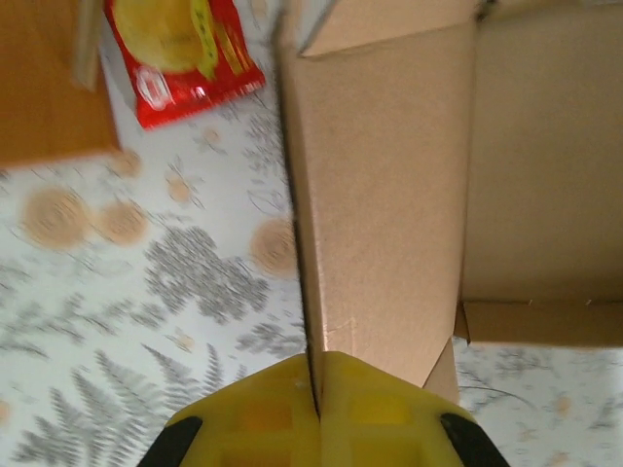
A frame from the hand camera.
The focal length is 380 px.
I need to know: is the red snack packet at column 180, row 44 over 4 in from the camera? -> Yes
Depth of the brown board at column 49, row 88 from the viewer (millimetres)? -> 221
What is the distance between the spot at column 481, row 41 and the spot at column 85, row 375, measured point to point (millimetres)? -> 323
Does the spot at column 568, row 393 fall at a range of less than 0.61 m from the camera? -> Yes
